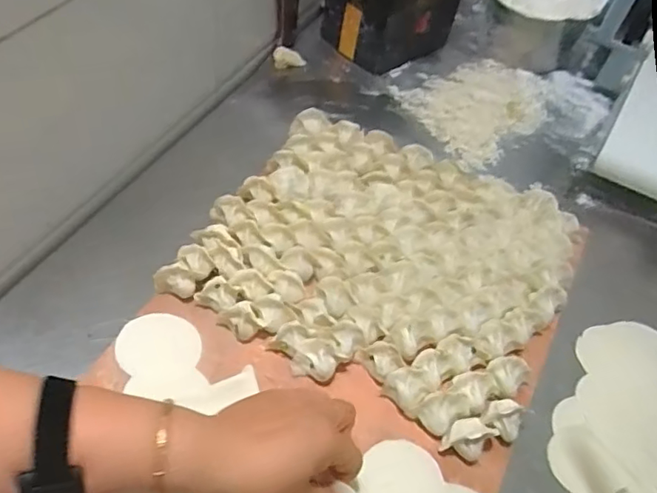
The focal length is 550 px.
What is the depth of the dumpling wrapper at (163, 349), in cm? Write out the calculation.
Edges: (114, 345), (202, 345)
Physical size ≈ 8.2 cm
Size in the image = 202 − 114 = 88 px
Distance from the camera = focal length × physical size / size in the image = 550 × 8.2 / 88 = 51.2 cm
